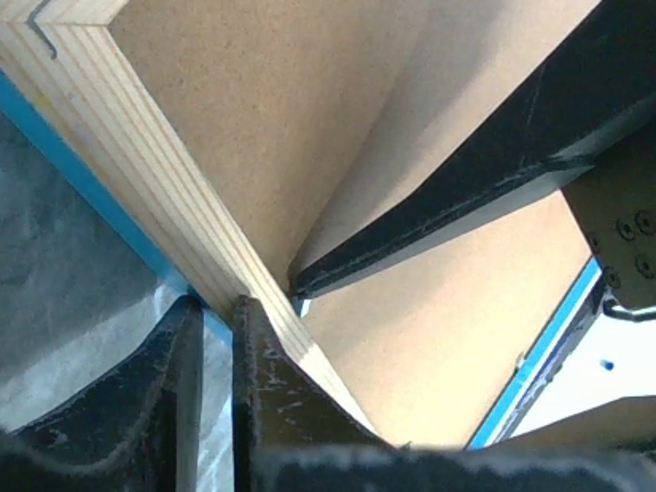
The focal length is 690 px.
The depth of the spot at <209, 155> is 131 mm.
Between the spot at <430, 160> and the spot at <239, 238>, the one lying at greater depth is the spot at <430, 160>.
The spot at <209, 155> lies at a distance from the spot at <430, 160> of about 99 mm.
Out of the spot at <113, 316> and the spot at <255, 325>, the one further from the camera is the spot at <113, 316>.
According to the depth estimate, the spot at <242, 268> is 140 mm from the camera.
